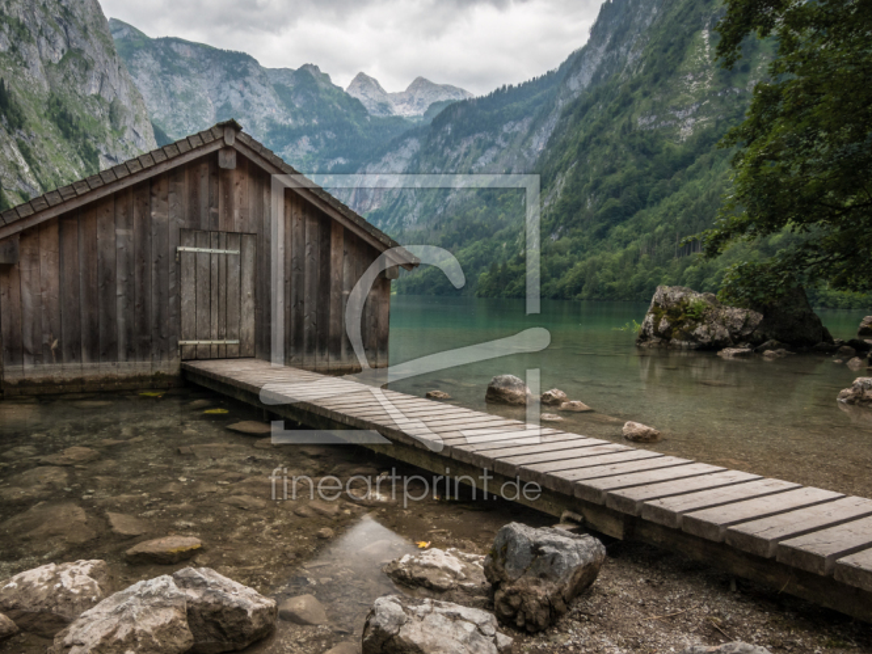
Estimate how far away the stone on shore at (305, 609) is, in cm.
320.9
